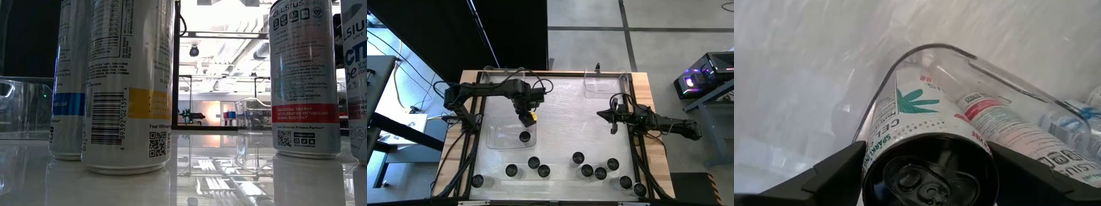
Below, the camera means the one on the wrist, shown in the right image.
How far are the pincers' tips from the white soda can at (930, 161), in centimeters?
Answer:
2.7
